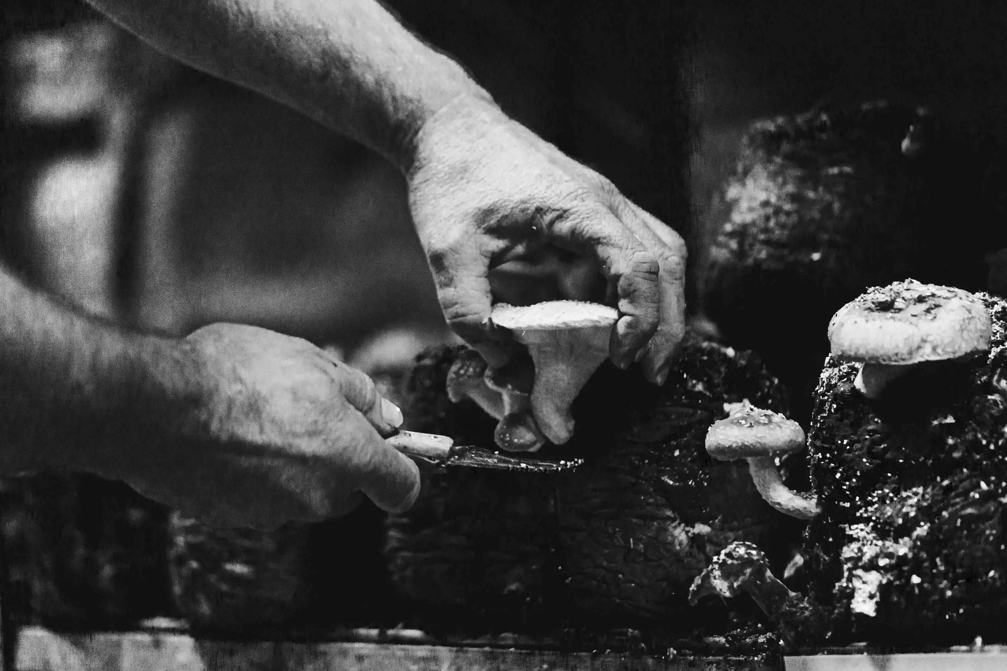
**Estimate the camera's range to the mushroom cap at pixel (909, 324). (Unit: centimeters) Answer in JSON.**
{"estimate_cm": 63.5}

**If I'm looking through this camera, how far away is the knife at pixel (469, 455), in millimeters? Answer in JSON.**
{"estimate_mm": 729}

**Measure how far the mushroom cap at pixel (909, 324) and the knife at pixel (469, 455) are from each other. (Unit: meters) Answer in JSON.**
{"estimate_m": 0.230}

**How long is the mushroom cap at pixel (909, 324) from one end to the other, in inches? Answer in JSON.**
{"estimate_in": 2.8}

